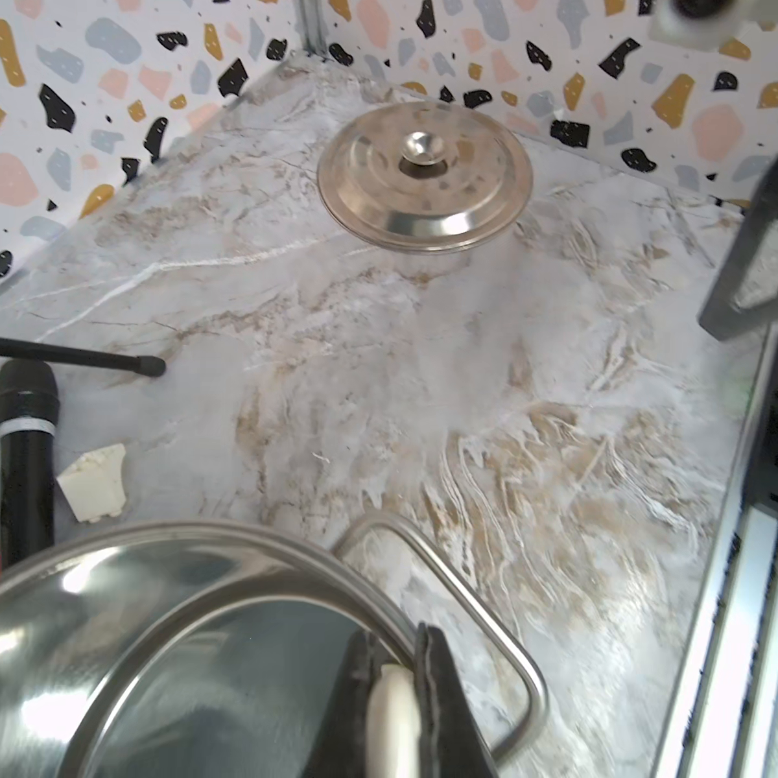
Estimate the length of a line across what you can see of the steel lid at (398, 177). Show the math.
Actual span ≈ 26.3 cm
Endpoints: (318, 177), (531, 177)
Apparent span = 531 - 318 = 213 px
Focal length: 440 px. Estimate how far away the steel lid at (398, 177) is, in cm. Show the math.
Distance from the camera = focal length * actual span / apparent span = 440 * 26.3 / 213 = 54.3 cm
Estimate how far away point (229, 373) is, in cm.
41.6
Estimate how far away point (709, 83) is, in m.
0.51
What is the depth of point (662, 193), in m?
0.53
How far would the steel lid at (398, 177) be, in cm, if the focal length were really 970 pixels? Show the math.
Distance from the camera = focal length * actual span / apparent span = 970 * 26.3 / 213 = 119.8 cm
